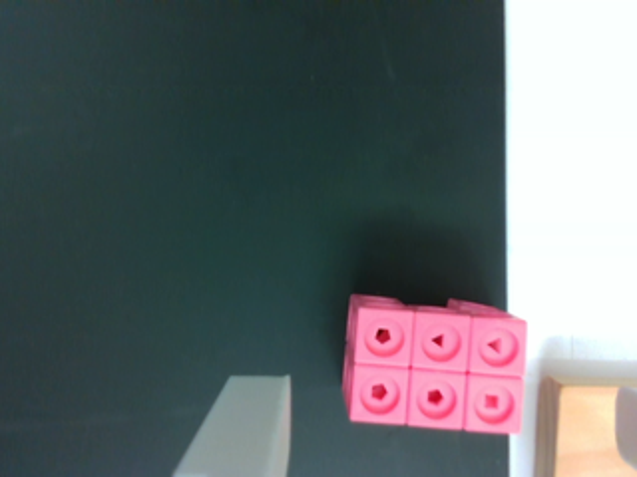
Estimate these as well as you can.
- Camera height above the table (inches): 9.6
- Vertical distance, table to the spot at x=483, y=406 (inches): 1.5
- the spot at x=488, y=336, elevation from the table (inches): 1.5
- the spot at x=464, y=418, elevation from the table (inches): 1.5
